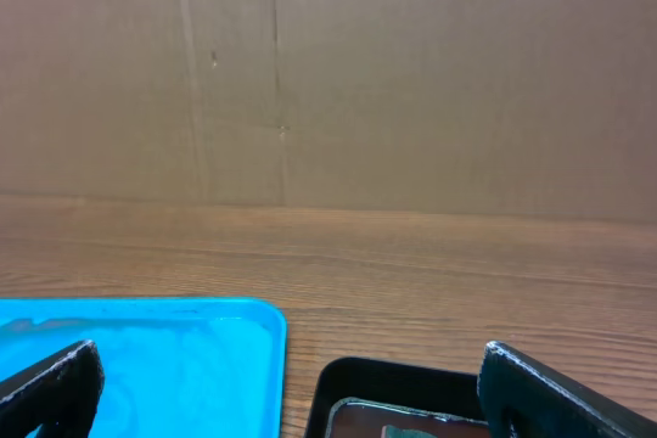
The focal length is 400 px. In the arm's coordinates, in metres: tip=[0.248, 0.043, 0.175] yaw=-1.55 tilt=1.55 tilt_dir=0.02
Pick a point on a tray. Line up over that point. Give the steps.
Tray: pixel (190, 351)
Going straight down, the gripper lands: below the image
Offset right in the image ≈ -0.095 m
Offset up in the image ≈ 0.190 m
Image right, in the arm's axes = (cos(yaw), sin(yaw)) = (cos(-1.55), sin(-1.55)) = (0.021, -1.000)
Image up, in the arm's axes = (-sin(yaw), cos(yaw)) = (1.000, 0.021)
Move = offset right * image right + offset up * image up = -0.095 * (0.021, -1.000) + 0.190 * (1.000, 0.021) = (0.188, 0.099) m
New position = tip + move = (0.248, 0.043) + (0.188, 0.099) = (0.436, 0.142) m
Length of the move = sqrt(0.188^2 + 0.099^2) = 0.212 m
Lined up already (within 0.02 m)? 0.212 >= 0.02, so no
